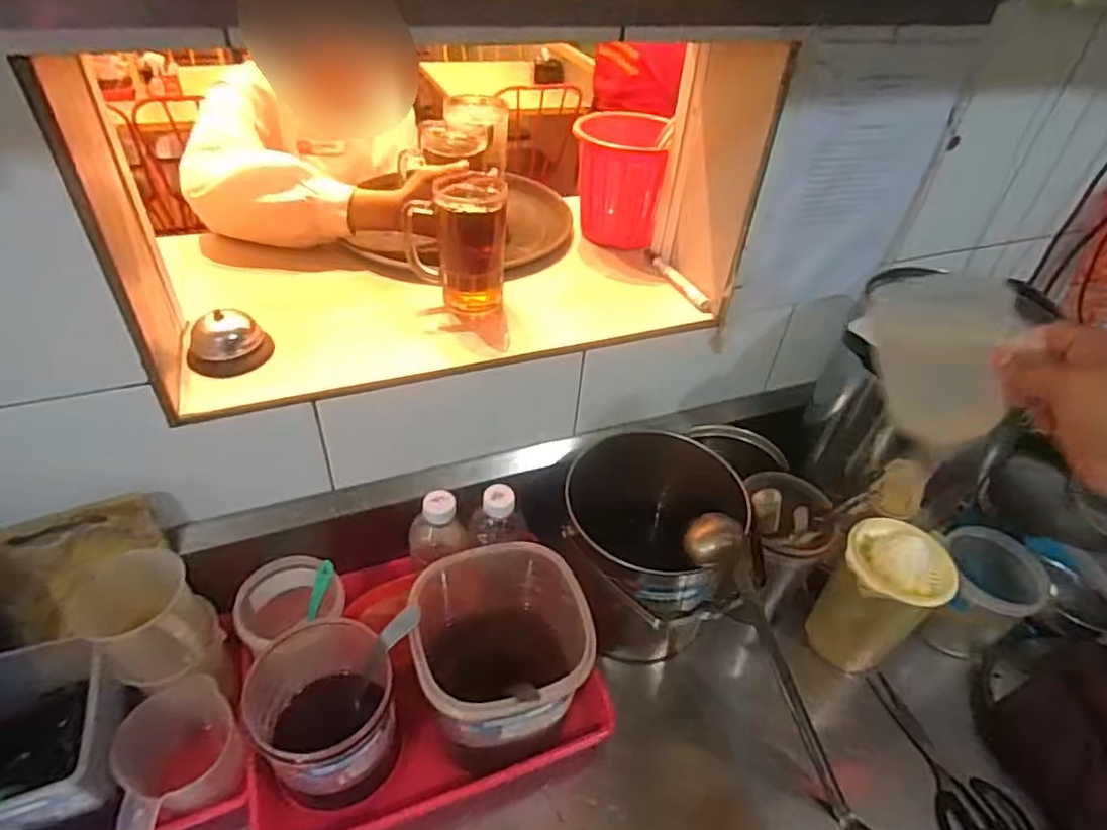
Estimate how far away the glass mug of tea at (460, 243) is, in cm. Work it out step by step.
Endpoints: (468, 170), (468, 319)
Actual span ~ 17.0 cm
Span in the image = 319 - 170 = 149 px
Focal length ~ 640 px
Distance from the camera = focal length * actual span / span in the image = 640 * 17.0 / 149 = 73.0 cm
